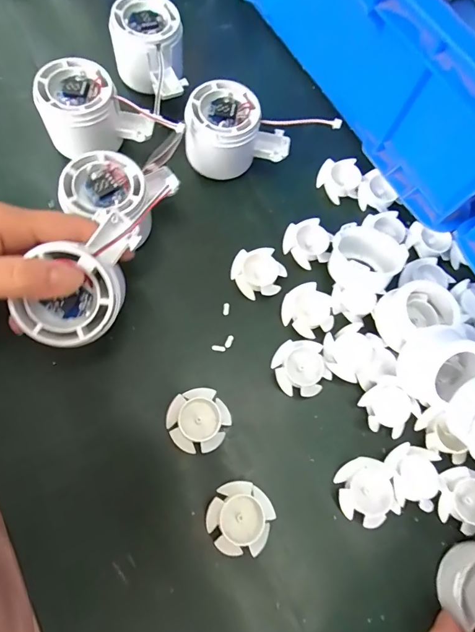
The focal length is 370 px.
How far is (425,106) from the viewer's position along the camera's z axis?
280mm

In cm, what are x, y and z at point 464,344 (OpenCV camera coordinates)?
(14.0, 1.8, 23.2)

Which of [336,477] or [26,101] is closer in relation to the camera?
[336,477]

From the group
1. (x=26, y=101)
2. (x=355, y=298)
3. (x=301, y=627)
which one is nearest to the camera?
(x=301, y=627)

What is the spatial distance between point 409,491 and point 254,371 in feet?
0.422

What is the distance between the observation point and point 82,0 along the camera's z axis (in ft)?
1.282

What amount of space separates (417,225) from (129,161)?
23.8 centimetres

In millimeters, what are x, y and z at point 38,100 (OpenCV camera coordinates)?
(-146, -158, 273)

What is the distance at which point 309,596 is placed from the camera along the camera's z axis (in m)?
0.234

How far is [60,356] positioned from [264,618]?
0.210 meters

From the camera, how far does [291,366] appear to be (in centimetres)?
27.6

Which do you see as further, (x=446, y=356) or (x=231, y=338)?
(x=231, y=338)

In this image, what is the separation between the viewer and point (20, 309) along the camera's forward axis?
0.663 feet

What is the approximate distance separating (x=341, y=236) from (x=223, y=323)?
0.116 metres

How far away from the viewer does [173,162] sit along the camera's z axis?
0.320 meters

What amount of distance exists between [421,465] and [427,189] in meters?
0.219

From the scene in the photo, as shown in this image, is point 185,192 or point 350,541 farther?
point 185,192

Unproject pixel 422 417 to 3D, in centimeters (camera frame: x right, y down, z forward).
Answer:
(13.4, 7.4, 27.3)

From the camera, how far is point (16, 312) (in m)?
0.202

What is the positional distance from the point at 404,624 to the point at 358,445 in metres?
0.107

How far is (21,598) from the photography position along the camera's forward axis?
1.060 ft

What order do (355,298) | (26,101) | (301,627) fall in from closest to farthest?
(301,627)
(355,298)
(26,101)

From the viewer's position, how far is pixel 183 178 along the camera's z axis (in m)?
0.324
